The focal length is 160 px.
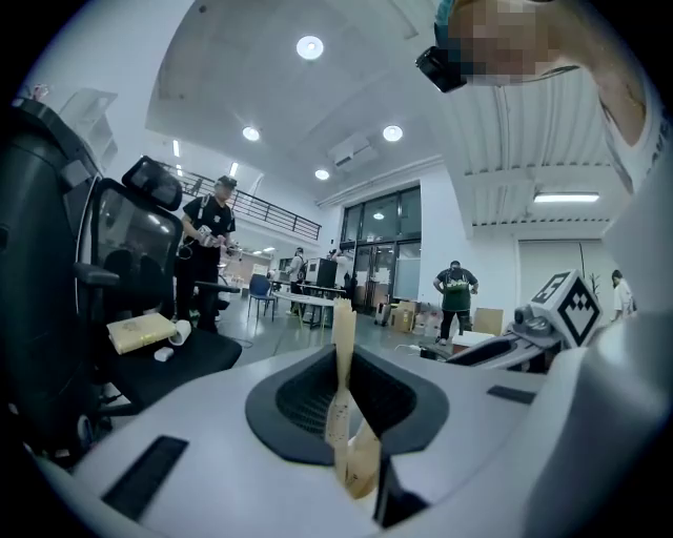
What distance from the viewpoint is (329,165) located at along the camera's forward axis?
5340 millimetres

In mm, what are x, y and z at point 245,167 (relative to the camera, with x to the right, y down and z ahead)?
(-3488, -3849, 5002)

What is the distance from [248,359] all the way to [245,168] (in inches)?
259.56

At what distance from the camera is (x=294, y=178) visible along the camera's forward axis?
19.278 feet

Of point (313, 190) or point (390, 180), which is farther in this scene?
point (313, 190)

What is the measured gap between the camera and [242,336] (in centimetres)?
164.2

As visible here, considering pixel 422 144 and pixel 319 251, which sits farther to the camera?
pixel 319 251

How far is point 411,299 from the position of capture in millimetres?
4053

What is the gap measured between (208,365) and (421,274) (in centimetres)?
419.9

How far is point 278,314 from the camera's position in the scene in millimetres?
3164

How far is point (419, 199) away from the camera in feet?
14.615

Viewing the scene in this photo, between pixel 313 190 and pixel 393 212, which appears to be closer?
pixel 393 212

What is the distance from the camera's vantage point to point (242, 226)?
4727 millimetres

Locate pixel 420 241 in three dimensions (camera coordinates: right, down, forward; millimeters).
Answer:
(2413, -771, 4253)

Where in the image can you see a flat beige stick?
(339, 420)

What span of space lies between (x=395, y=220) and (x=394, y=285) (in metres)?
2.135

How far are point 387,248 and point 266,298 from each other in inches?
155.07

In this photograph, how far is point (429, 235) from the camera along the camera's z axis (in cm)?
372.5
